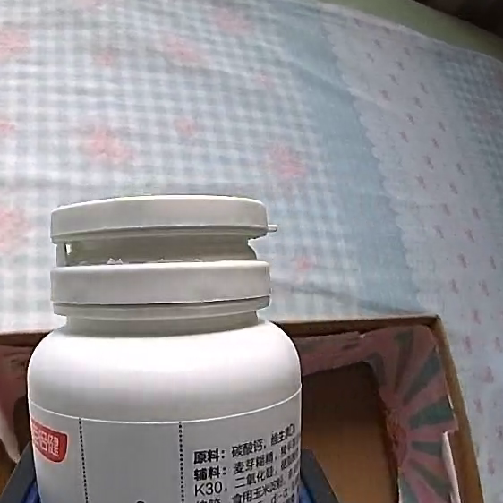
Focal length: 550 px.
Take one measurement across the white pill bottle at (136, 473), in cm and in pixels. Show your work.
Real span ≈ 4.3 cm
Endpoints: (37, 473), (298, 473)
Span in the image = 298 - 37 = 261 px
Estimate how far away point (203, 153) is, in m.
0.484
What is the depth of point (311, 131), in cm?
52.7
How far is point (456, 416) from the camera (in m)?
0.350
